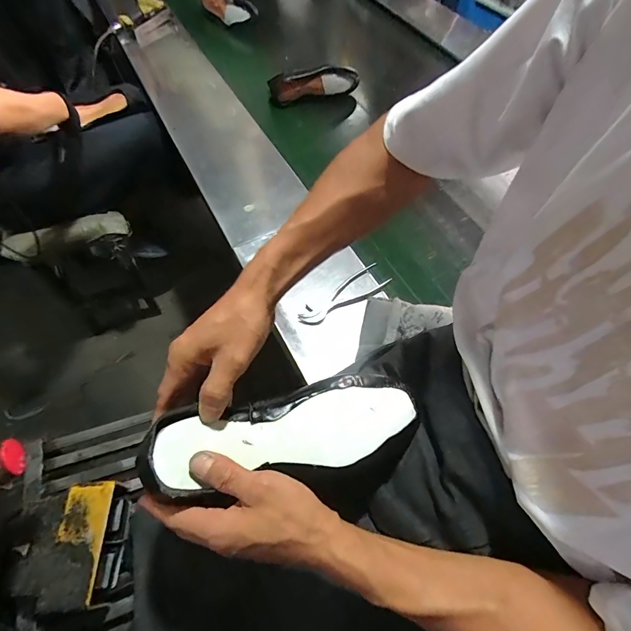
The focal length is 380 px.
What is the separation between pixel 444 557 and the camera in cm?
31.4

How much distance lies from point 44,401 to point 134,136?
0.97 m

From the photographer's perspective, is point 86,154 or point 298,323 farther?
point 86,154

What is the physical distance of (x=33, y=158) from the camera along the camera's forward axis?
0.94 metres

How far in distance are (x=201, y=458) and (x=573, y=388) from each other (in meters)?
0.30

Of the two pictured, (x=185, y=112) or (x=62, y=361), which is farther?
(x=62, y=361)

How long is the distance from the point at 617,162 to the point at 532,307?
124 millimetres

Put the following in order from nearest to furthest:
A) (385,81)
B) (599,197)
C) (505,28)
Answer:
(599,197)
(505,28)
(385,81)

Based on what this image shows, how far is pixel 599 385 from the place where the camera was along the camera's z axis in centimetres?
25.2

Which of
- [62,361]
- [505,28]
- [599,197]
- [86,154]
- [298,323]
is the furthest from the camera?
[62,361]

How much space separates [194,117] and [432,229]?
73.1 centimetres

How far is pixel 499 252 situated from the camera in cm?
35.4

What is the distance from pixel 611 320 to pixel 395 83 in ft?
6.00

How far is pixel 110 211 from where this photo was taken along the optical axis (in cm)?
111.7

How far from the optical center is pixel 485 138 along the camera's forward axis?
0.31 m

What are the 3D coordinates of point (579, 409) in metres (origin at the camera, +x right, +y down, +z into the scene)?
(0.187, 0.067, 0.269)

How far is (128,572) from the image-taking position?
2.824 feet

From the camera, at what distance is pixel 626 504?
24.3 centimetres

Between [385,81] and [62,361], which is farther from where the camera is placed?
[385,81]

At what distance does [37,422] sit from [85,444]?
1.516 feet

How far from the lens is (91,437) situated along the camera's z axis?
1.02 m

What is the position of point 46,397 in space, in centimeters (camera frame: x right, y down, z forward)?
(-96.2, 29.5, 136.0)

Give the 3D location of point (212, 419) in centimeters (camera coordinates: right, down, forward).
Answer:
(-9.4, 9.4, 34.6)
